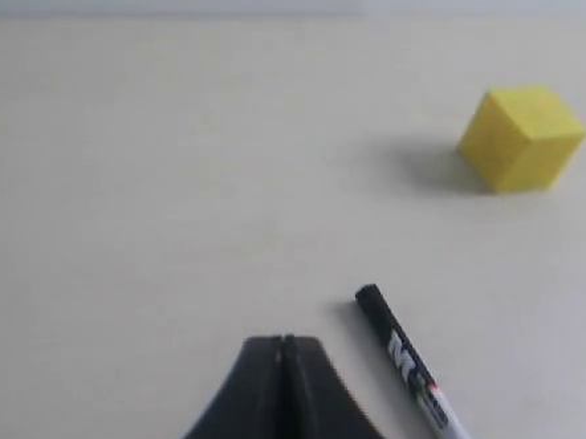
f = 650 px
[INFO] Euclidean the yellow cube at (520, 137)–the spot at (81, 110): 13 inches
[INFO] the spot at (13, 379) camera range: 13 inches
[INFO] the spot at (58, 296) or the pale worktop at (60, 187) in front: The spot at (58, 296)
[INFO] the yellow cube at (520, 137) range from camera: 19 inches
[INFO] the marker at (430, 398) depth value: 15 inches
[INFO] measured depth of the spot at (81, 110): 20 inches
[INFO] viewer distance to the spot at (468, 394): 15 inches
